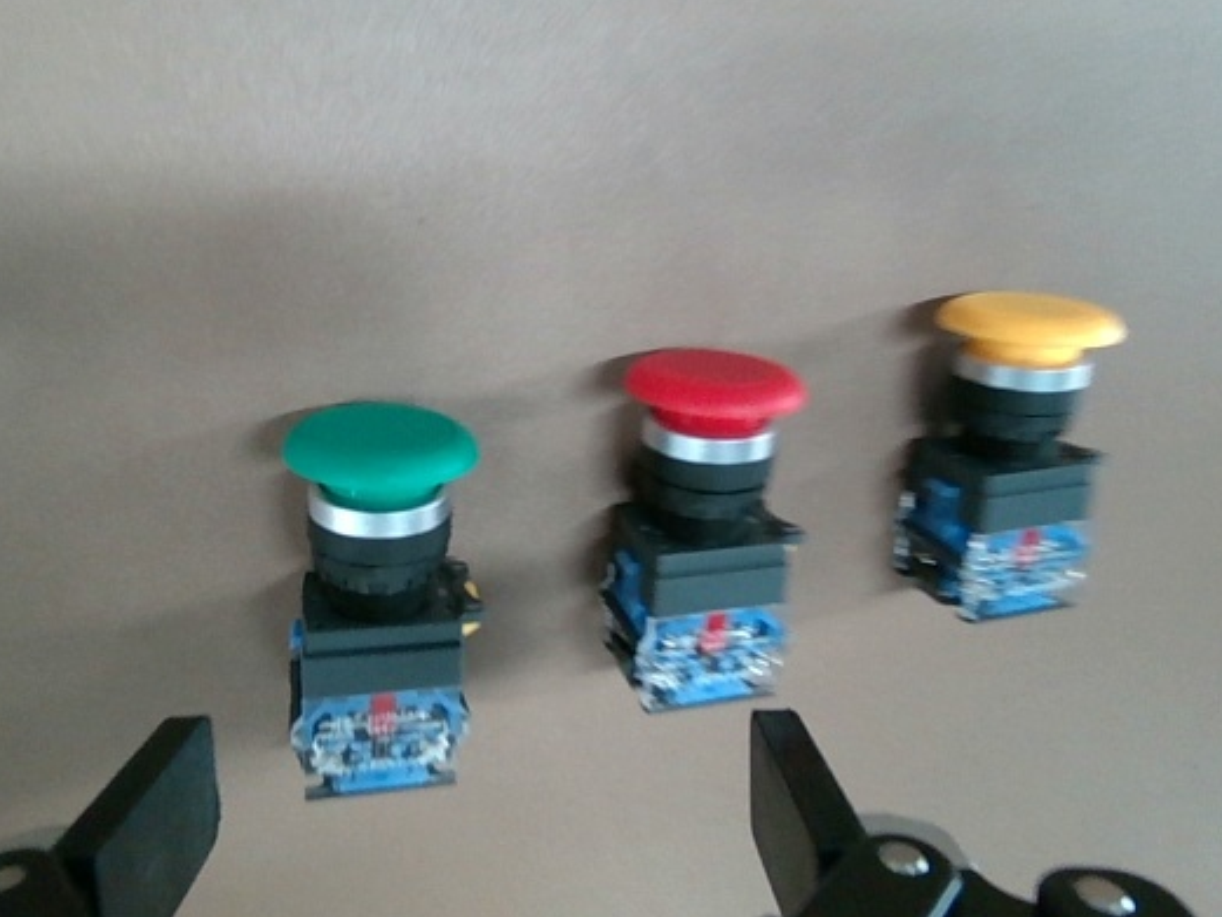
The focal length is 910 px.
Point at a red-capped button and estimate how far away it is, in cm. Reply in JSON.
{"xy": [702, 392], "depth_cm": 18.5}
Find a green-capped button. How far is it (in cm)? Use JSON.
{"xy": [378, 453], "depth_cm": 17.5}
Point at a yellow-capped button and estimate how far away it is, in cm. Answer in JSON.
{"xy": [1014, 329], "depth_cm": 20.7}
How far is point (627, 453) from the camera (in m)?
0.216
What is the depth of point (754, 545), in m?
0.198
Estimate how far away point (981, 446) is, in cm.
22.2
